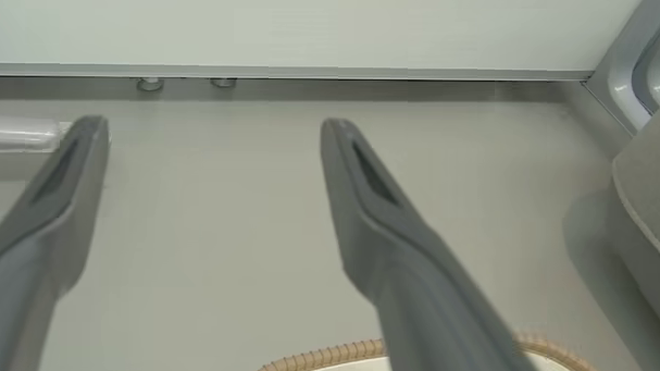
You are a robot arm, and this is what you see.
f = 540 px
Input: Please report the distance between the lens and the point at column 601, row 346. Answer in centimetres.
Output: 65.3 centimetres
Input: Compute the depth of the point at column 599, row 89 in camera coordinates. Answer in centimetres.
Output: 86.6 centimetres
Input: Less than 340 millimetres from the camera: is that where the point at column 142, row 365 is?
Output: no
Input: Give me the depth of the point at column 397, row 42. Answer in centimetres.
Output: 72.2 centimetres
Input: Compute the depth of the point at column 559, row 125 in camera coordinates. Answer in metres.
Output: 0.895 metres
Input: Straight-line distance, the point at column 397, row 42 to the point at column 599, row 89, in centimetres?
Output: 33.5 centimetres
